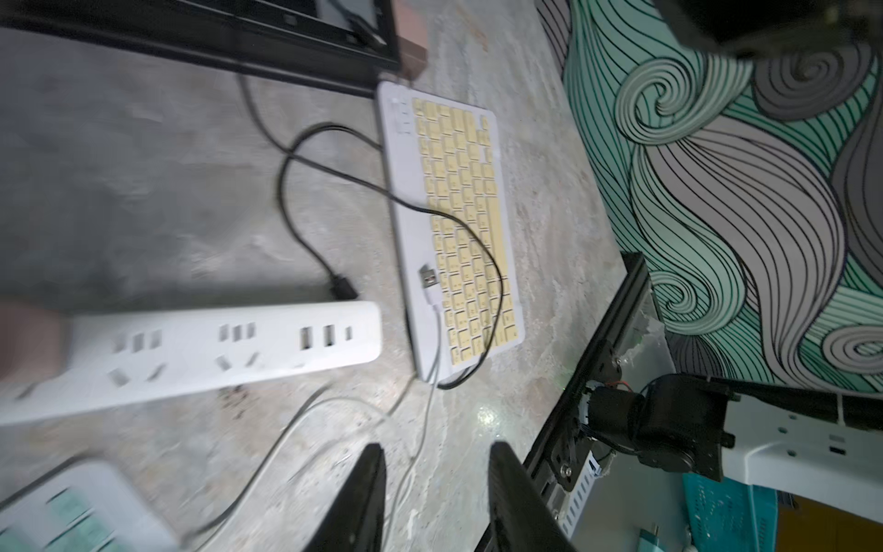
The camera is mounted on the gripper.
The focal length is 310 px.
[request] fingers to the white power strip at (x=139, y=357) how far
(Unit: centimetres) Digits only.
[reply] 15.5
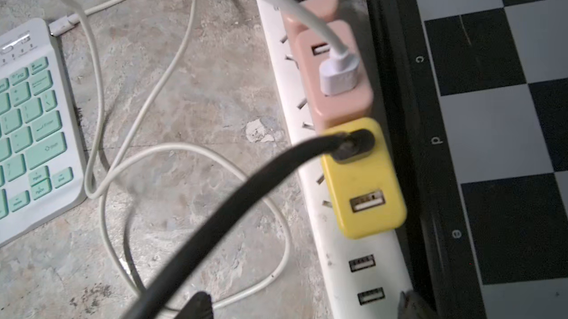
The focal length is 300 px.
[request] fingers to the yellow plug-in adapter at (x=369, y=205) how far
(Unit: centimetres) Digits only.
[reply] 4.1
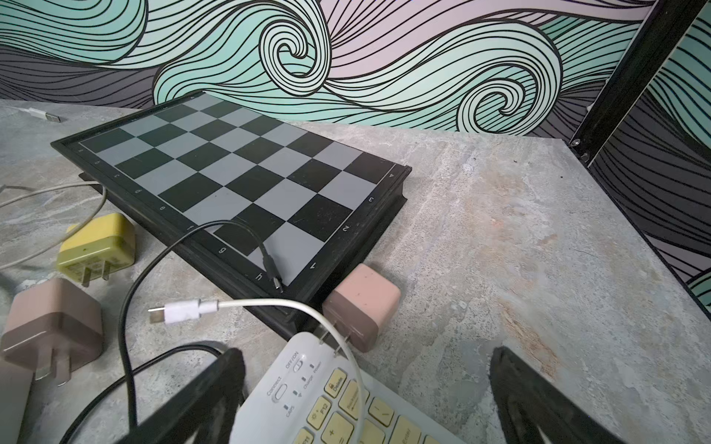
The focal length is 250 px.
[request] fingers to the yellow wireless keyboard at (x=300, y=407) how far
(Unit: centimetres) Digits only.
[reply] 9.0
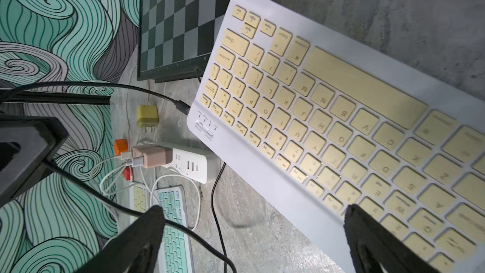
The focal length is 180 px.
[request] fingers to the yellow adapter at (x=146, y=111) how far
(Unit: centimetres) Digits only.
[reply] 42.2
